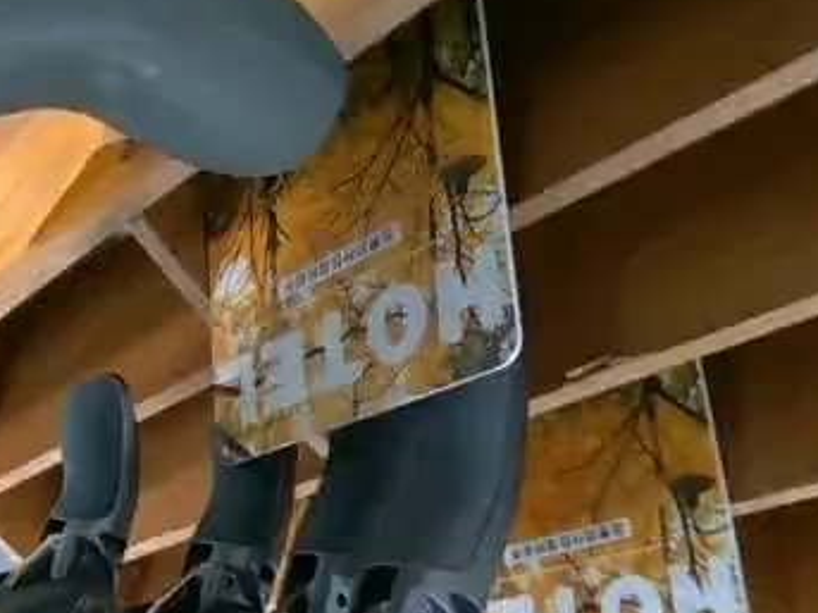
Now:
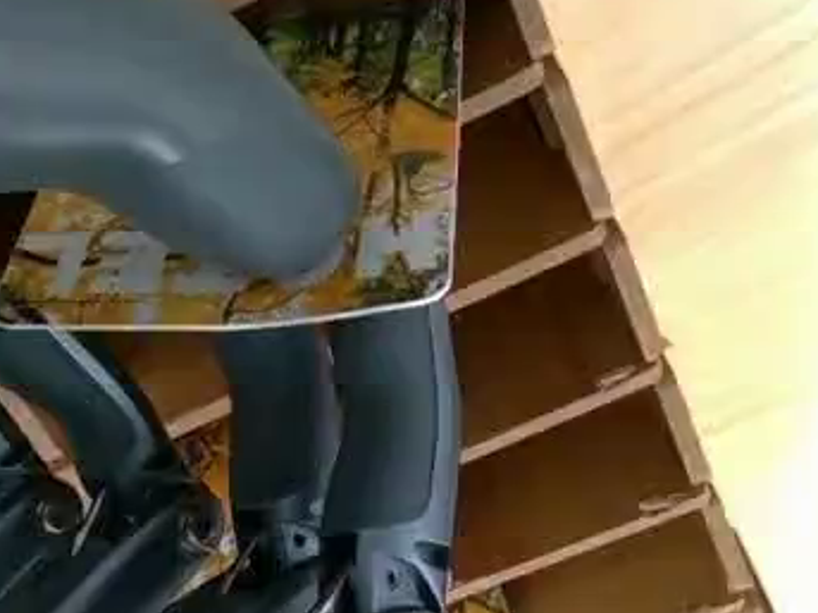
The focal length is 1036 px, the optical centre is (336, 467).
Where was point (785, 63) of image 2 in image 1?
out of view
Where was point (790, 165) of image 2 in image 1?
out of view
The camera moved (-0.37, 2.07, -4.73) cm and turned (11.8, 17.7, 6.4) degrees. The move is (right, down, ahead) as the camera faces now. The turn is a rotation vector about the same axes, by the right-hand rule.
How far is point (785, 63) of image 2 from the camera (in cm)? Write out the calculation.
In image 1: out of view, so can't triangulate
Estimated depth ≈ 23.9 cm
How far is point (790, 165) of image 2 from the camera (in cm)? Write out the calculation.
In image 1: out of view, so can't triangulate
Estimated depth ≈ 26.2 cm
